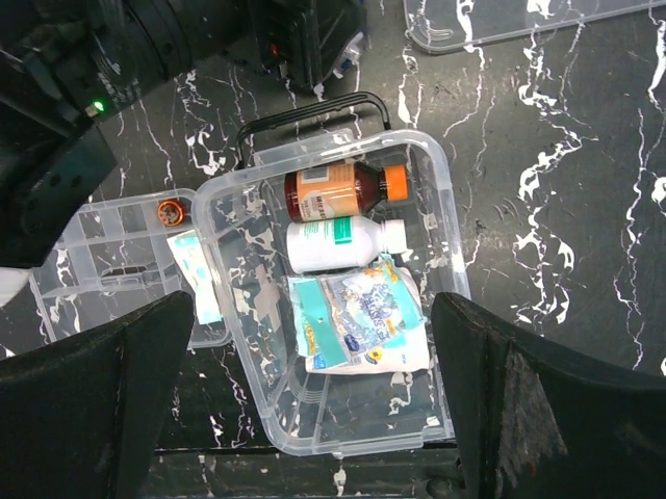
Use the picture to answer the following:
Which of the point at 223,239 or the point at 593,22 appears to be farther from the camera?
the point at 593,22

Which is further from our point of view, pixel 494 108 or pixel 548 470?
pixel 494 108

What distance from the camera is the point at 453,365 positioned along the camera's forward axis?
0.412 feet

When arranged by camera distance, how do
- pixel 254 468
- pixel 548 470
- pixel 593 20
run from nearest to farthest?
pixel 548 470
pixel 593 20
pixel 254 468

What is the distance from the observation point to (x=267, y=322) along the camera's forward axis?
1.092 ft

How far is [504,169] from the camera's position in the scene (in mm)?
351

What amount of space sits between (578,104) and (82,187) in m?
0.358

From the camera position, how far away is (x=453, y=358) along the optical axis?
126mm

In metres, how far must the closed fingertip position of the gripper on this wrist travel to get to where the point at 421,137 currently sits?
0.132

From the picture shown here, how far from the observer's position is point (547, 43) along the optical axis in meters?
0.321

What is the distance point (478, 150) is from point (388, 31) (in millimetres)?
123

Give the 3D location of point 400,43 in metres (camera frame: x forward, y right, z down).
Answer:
(0.334, 0.055, -0.173)

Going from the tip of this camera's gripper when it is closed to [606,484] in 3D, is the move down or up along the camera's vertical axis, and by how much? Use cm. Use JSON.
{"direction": "down", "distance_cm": 2.0}

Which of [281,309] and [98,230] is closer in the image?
[281,309]

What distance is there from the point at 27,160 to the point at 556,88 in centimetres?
35.9

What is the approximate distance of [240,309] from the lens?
29.3 cm

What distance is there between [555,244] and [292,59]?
0.272m

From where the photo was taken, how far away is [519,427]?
84 millimetres

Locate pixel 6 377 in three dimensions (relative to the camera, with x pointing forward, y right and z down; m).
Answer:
(0.068, -0.055, 0.021)

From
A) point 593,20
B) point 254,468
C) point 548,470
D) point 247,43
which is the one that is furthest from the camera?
point 254,468

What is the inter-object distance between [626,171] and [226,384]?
0.435 m

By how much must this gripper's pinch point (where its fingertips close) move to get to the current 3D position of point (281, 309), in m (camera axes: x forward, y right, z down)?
(0.222, -0.039, 0.034)

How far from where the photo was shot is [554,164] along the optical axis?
345 millimetres

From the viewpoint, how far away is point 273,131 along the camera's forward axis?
36.6 cm

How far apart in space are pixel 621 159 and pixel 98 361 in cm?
39.7

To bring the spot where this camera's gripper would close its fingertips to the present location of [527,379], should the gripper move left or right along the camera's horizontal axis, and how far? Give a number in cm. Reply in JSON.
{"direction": "right", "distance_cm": 4.7}

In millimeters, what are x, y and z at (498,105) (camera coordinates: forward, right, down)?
(338, 137, -123)
